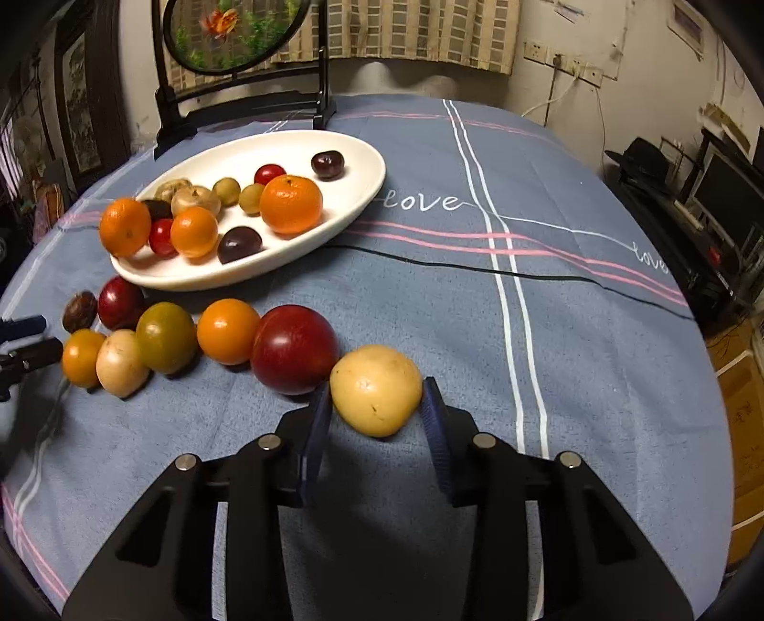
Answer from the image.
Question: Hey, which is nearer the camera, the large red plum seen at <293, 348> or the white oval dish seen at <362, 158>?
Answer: The large red plum.

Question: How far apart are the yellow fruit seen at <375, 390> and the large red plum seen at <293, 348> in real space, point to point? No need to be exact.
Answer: 4 cm.

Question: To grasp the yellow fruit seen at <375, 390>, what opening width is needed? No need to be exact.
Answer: 4 cm.

